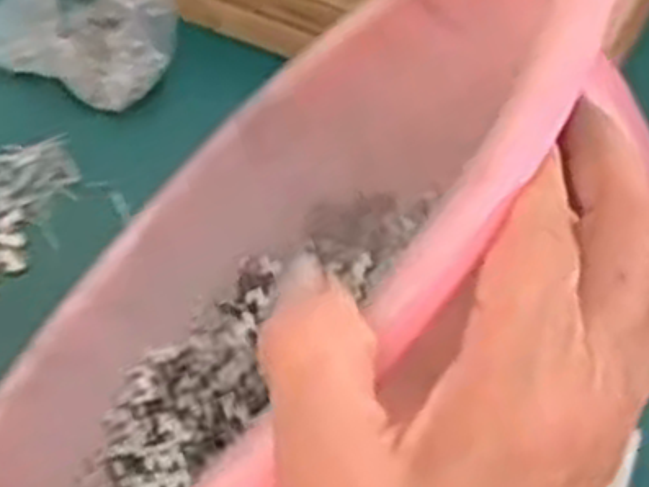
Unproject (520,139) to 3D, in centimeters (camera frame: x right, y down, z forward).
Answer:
(4.8, -2.6, 32.4)

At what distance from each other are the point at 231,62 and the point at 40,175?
14.2 cm

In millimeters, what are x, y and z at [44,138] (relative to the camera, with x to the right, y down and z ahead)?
(-173, -65, 796)

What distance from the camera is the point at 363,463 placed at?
10.77 inches

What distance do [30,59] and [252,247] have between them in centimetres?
25.0

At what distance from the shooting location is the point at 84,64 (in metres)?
0.79

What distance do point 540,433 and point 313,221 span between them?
331 millimetres

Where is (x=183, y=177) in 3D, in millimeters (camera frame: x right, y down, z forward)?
(-67, -32, 616)

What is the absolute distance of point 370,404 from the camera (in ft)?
0.92

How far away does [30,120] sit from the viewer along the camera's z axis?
0.80 metres

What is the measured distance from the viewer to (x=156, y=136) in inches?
31.46

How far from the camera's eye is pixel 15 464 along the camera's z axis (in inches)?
22.10

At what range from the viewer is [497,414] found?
0.915 feet

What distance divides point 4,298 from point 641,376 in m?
0.48

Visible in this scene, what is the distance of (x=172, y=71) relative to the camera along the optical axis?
32.30 inches

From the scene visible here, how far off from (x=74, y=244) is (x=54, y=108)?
0.372 ft

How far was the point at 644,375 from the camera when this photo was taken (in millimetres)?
310

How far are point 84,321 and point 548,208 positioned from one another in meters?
0.34
